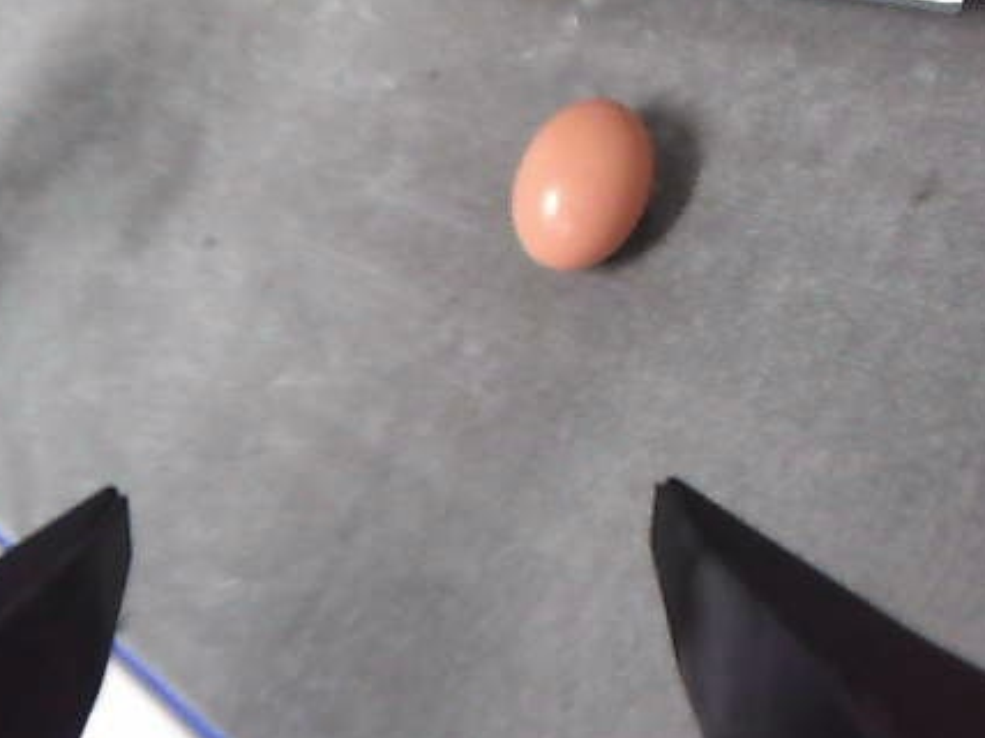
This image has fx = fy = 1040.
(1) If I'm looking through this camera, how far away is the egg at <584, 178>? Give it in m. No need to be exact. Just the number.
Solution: 0.33
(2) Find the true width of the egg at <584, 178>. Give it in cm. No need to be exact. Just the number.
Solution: 4
